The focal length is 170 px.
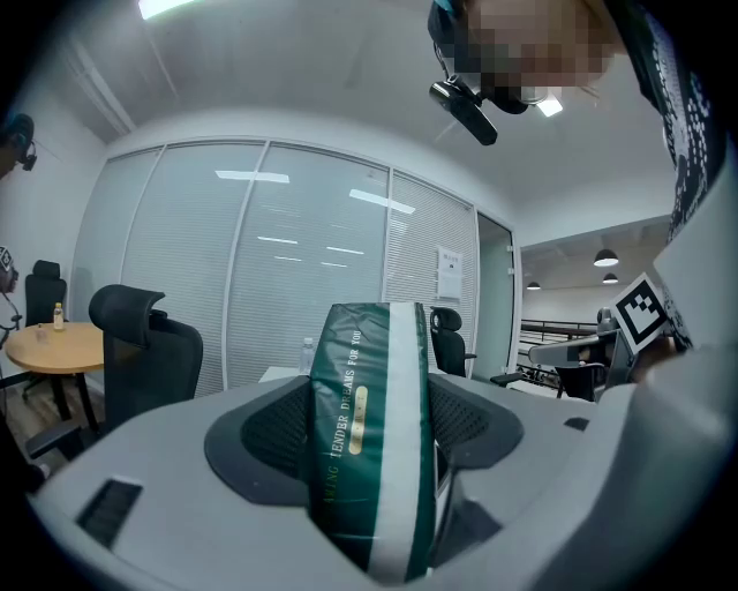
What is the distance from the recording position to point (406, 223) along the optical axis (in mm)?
1415

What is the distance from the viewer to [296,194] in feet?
3.771

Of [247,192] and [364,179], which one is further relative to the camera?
[364,179]

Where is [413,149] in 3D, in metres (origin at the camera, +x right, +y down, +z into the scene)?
(0.508, -1.556, 1.515)

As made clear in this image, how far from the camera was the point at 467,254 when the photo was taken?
1632 millimetres

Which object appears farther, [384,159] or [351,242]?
[384,159]

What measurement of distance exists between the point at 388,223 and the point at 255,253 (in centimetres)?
102.6

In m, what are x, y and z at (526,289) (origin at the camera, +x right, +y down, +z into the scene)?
(4.395, -0.139, 3.774)

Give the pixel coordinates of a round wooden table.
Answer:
(55,341)

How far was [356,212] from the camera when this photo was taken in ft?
4.215

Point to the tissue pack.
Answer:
(373, 434)

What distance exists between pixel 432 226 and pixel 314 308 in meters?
1.270

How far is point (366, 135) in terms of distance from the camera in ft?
4.458

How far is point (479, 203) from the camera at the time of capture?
5.772 ft

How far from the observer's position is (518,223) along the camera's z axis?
79.11 inches

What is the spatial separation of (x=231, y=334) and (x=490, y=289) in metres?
2.915

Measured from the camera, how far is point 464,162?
1.746 metres

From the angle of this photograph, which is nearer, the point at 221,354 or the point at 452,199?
the point at 221,354

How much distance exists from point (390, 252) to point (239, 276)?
1118 mm
